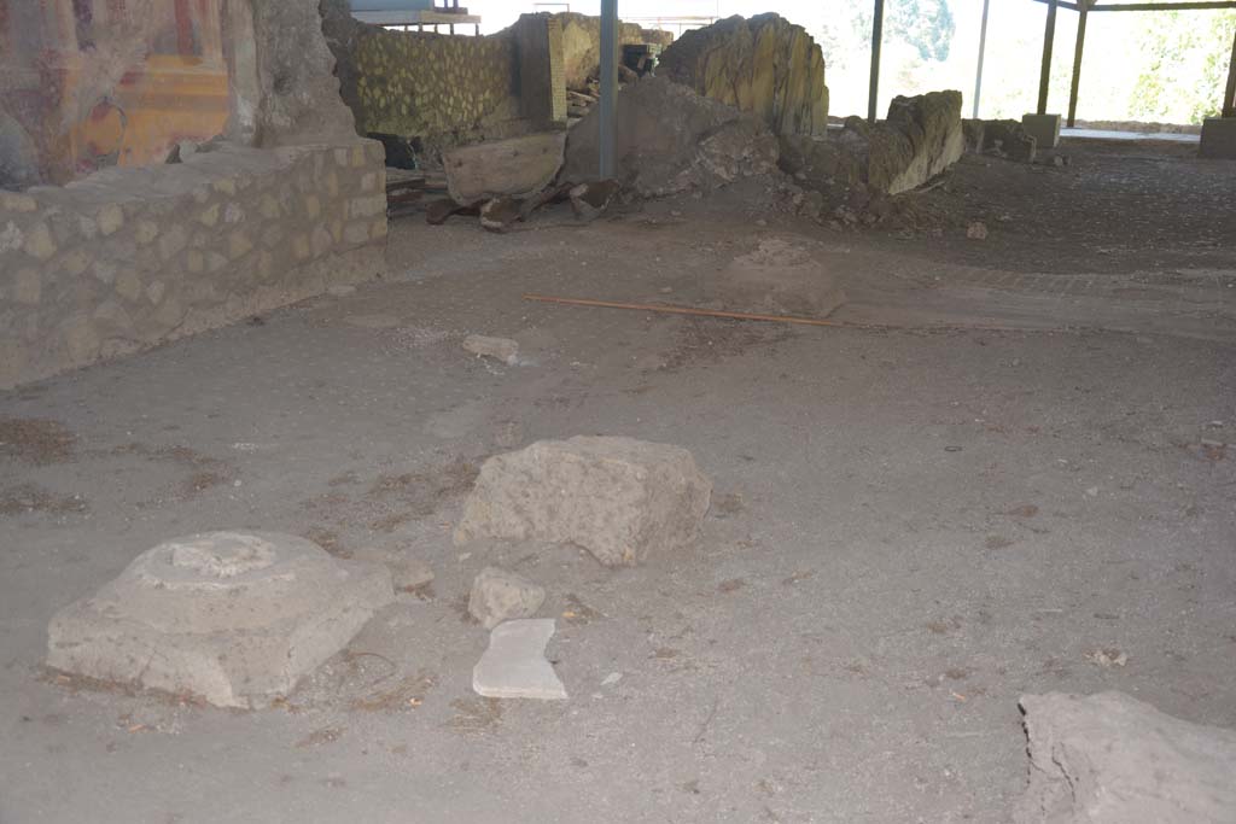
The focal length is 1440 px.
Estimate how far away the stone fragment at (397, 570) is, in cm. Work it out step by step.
Edges: (356, 552), (428, 586)
Physical size ~ 23.0 cm
Size in the image = sqrt((428 - 356)**2 + (586 - 552)**2) = 80 px
Distance = focal length * physical size / size in the image = 1440 * 23.0 / 80 = 414.0 cm
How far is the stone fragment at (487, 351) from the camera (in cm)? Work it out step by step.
Edges: (463, 339), (519, 354)
Physical size ~ 28.3 cm
Size in the image = sqrt((519 - 463)**2 + (354 - 339)**2) = 58 px
Distance = focal length * physical size / size in the image = 1440 * 28.3 / 58 = 702.6 cm
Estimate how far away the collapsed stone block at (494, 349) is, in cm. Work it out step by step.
Edges: (463, 339), (519, 354)
Physical size ~ 28.3 cm
Size in the image = sqrt((519 - 463)**2 + (354 - 339)**2) = 58 px
Distance = focal length * physical size / size in the image = 1440 * 28.3 / 58 = 702.6 cm
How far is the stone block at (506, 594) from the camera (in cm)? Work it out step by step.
Edges: (467, 597), (545, 597)
Physical size ~ 21.2 cm
Size in the image = 545 - 467 = 78 px
Distance = focal length * physical size / size in the image = 1440 * 21.2 / 78 = 391.4 cm
